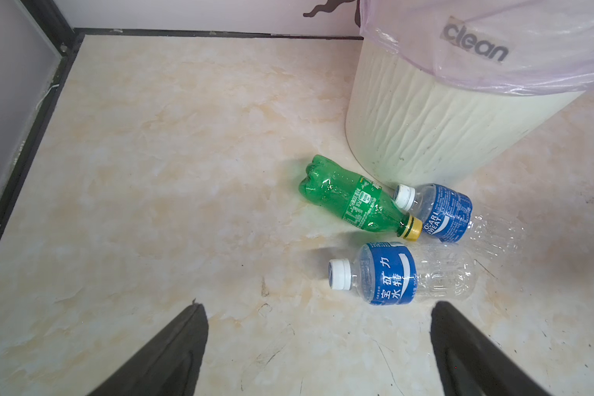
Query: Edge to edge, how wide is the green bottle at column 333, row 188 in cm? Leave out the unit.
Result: 5.6
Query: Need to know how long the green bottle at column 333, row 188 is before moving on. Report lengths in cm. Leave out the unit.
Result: 15.7
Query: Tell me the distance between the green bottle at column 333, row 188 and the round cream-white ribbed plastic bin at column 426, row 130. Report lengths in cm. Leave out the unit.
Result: 12.3
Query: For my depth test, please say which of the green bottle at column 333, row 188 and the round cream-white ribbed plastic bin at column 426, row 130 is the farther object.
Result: green bottle
